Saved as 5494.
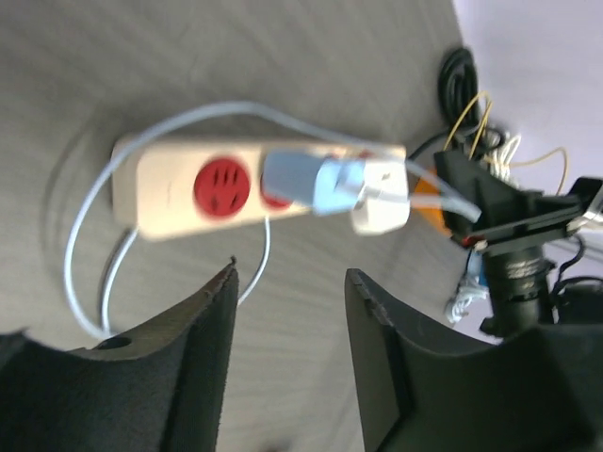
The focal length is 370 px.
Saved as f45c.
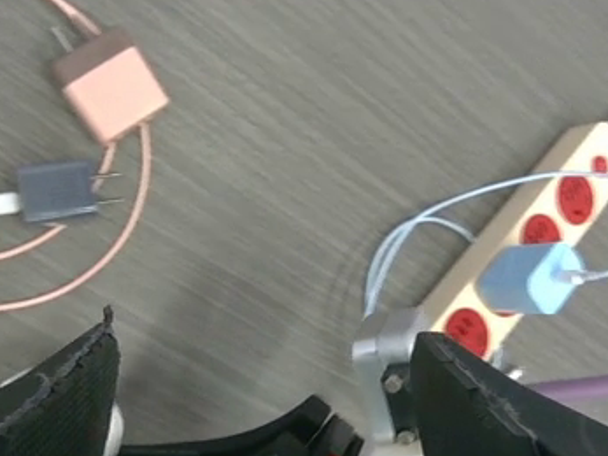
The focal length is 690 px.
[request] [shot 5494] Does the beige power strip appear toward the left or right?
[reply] Left
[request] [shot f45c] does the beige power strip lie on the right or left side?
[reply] Right
